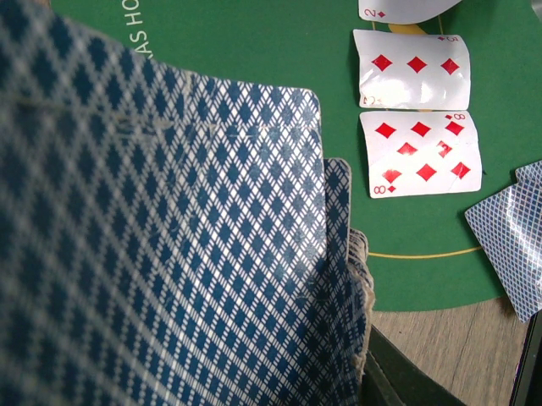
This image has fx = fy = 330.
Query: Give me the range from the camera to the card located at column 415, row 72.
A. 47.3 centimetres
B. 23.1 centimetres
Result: B. 23.1 centimetres
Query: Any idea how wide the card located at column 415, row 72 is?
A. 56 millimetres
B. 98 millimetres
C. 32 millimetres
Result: A. 56 millimetres
